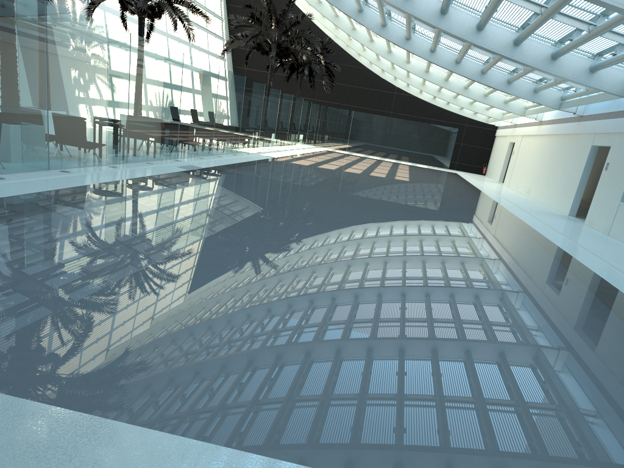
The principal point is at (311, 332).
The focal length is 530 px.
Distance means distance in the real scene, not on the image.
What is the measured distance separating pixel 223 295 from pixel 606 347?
376 centimetres

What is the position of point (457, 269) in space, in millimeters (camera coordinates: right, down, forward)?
(2061, -901, 7502)

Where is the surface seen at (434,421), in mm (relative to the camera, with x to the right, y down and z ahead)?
(761, 548, 3291)

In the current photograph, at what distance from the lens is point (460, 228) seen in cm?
1134

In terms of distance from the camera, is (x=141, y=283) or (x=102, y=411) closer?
(x=102, y=411)

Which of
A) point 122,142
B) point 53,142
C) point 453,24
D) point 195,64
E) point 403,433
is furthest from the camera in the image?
point 195,64

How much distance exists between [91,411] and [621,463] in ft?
10.0

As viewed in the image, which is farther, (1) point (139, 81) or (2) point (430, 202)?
(2) point (430, 202)

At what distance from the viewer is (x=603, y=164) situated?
2727 centimetres

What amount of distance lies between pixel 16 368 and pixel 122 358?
592 millimetres

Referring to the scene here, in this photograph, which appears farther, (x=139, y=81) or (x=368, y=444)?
(x=139, y=81)

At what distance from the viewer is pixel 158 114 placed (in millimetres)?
13129

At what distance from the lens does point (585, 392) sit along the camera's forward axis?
161 inches

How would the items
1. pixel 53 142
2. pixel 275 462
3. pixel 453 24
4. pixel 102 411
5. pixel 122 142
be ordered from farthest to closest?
pixel 453 24 → pixel 122 142 → pixel 53 142 → pixel 102 411 → pixel 275 462

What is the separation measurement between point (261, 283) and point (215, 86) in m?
13.3

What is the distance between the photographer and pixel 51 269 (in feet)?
15.7

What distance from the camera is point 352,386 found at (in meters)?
3.56

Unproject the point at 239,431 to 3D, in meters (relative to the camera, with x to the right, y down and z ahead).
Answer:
(-0.39, 0.53, 2.84)

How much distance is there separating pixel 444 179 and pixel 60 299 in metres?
24.8

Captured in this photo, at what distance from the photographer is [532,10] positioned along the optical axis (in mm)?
10096

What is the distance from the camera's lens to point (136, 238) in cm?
623

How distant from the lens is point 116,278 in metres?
4.81

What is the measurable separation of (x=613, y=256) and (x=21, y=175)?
11020 mm
